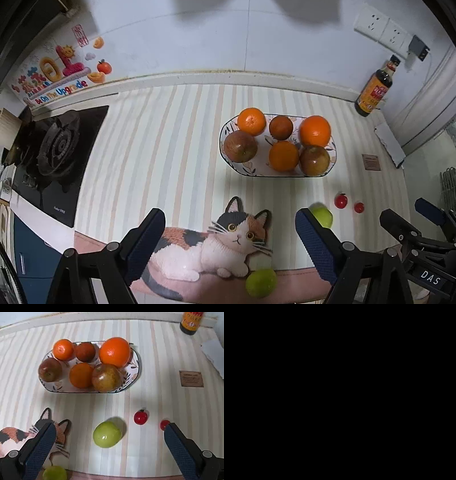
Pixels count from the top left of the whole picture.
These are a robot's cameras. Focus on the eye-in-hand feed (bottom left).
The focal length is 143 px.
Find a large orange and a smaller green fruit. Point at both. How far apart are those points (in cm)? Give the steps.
Large orange: pixel (114, 352), depth ≈ 31.7 cm
Smaller green fruit: pixel (54, 476), depth ≈ 24.2 cm
Gap across the image ≈ 29.9 cm
Depth gap = 31.7 - 24.2 = 7.5 cm
Straight-line distance = sqrt(gap across the image^2 + depth gap^2) = sqrt(29.9^2 + 7.5^2) = 30.8 cm
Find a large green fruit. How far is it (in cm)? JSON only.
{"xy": [107, 434], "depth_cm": 27.0}
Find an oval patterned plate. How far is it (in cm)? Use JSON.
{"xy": [135, 371], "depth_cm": 34.9}
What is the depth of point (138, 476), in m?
0.267
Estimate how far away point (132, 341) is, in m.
0.418
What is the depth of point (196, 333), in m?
0.418
